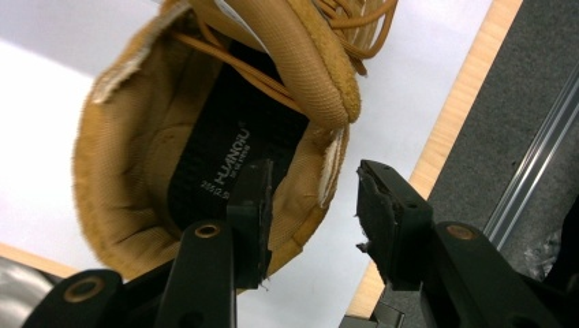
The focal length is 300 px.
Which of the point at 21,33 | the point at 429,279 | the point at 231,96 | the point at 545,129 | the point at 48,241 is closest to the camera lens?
the point at 429,279

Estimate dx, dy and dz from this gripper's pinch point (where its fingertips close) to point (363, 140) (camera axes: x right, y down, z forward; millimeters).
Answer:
(56, -27, 144)

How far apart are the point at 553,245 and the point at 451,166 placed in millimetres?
447

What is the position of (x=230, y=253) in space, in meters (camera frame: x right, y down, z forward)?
(-0.013, 0.019, 0.064)

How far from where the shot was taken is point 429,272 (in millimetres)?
72

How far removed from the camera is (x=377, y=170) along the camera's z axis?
93mm

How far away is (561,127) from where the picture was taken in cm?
93.7

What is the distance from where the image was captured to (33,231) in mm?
253

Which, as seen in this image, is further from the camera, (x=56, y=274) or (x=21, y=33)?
(x=56, y=274)

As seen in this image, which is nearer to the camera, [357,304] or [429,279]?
[429,279]

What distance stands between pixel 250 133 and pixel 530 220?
115.3 centimetres

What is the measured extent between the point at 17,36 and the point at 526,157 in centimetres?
122.0

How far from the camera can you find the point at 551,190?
3.163 feet

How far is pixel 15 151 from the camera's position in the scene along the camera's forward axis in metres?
0.245

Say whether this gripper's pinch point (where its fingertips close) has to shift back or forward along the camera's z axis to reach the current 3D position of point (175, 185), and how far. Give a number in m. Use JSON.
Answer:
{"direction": "forward", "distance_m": 0.090}

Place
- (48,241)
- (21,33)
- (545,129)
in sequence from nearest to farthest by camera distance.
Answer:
(21,33)
(48,241)
(545,129)

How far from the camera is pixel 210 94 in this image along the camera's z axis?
200mm

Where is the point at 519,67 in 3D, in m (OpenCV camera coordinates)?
(0.721, -0.300, 0.921)

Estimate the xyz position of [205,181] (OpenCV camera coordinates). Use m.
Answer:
(-0.058, 0.012, 0.205)

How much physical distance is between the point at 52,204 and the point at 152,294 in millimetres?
253

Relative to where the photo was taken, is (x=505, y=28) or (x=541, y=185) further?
(x=541, y=185)

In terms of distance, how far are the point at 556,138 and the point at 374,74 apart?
1.044 m

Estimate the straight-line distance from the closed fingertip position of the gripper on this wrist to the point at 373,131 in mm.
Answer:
161

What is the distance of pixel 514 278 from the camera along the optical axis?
0.180 ft

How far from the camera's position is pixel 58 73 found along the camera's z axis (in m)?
0.239

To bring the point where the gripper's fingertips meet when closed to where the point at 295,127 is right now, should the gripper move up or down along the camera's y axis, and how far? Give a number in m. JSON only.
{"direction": "up", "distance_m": 0.032}
